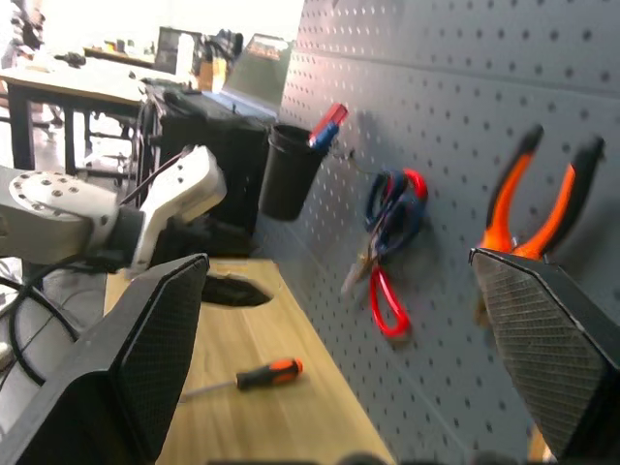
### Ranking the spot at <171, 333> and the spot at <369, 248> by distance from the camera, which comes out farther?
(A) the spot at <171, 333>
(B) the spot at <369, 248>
(B) the spot at <369, 248>

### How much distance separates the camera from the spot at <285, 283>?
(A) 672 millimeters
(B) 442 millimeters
(A) 672 millimeters

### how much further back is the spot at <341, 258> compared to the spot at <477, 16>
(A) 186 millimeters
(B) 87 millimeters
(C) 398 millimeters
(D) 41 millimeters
(A) 186 millimeters

